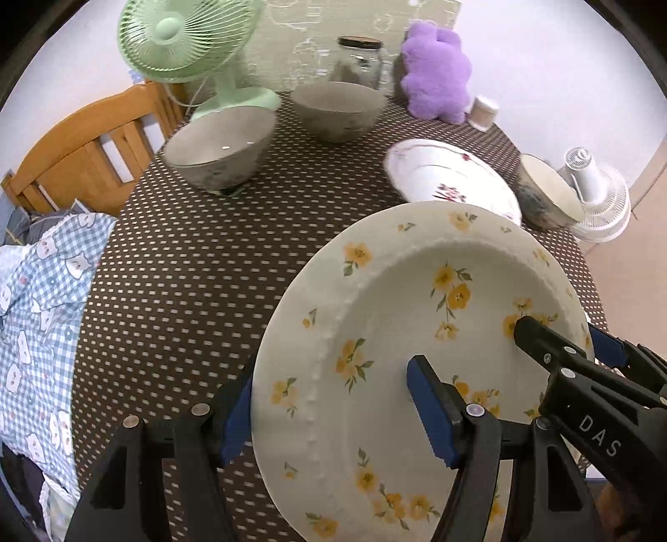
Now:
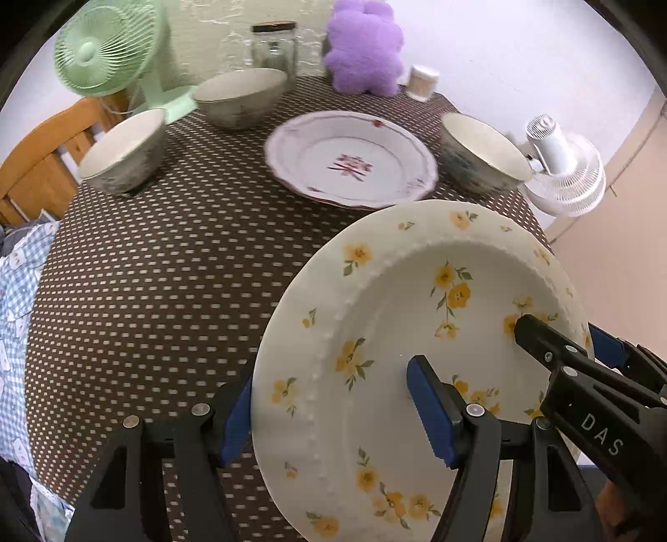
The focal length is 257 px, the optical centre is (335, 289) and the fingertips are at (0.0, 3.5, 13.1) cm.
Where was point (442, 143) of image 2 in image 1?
[521, 183]
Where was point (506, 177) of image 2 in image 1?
[568, 218]
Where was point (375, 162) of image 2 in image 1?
[468, 194]
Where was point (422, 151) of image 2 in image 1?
[504, 189]
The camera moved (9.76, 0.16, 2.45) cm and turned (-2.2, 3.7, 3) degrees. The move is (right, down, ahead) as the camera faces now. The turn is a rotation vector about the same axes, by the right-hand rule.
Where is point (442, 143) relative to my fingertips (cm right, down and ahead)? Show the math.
Same point in image 1: (521, 183)
Lens distortion: too large to triangulate
Depth ≈ 22.6 cm
Right of the camera ≈ 11.5 cm
Down from the camera ≈ -15.8 cm
Offset = (right, down, depth) − fingertips = (11.5, -15.8, 22.6) − (0.0, 3.5, 13.1) = (11.5, -19.3, 9.5) cm
Would closing now pinch that exact spot? no
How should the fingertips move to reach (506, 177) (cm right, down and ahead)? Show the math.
Same point in image 1: (568, 218)
Lens distortion: too large to triangulate
Depth ≈ 19.3 cm
Right of the camera ≈ 16.8 cm
Down from the camera ≈ -11.0 cm
Offset = (right, down, depth) − fingertips = (16.8, -11.0, 19.3) − (0.0, 3.5, 13.1) = (16.8, -14.5, 6.2) cm
Would closing now pinch that exact spot? no
